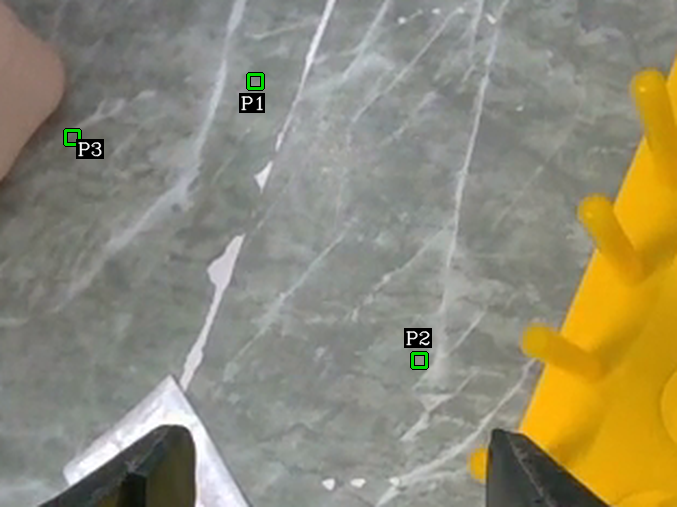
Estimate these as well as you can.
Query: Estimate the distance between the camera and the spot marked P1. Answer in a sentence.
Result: Relative to the camera, the spot marked P1 sits at a depth of 37.1 centimeters.
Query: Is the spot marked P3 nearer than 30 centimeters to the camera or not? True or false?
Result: False.
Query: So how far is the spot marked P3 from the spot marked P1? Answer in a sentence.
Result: The spot marked P3 and the spot marked P1 sit about 8.7 centimeters from each other.
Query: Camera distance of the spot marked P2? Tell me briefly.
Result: The depth of the spot marked P2 is 31.7 centimeters.
